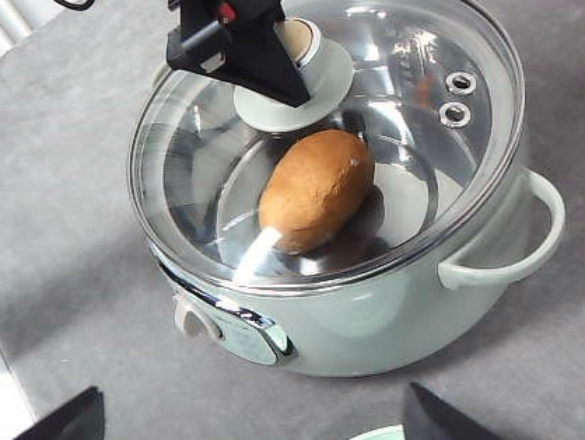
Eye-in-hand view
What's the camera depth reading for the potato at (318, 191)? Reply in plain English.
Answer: Its depth is about 40.6 cm.
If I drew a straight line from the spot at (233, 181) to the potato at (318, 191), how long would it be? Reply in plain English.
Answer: 11.2 cm
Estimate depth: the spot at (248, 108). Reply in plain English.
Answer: I'd say 36.5 cm.
